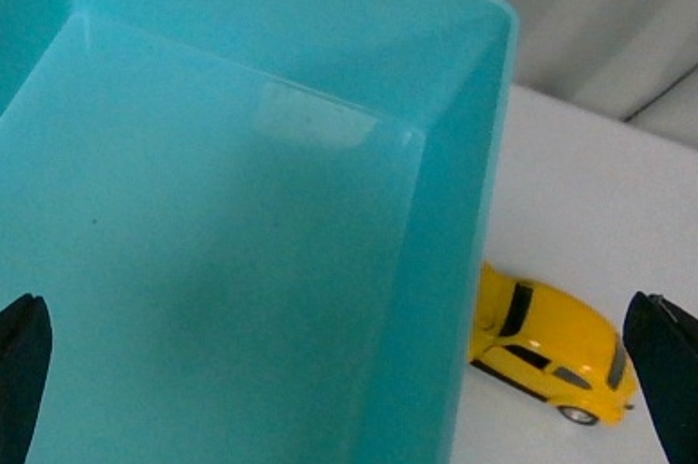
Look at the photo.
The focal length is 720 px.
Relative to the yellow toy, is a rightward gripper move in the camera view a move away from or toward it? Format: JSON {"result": "toward"}
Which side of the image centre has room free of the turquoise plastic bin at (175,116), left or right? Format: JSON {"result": "right"}
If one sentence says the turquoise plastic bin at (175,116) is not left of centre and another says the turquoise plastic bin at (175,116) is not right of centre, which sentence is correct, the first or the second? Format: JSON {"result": "the second"}
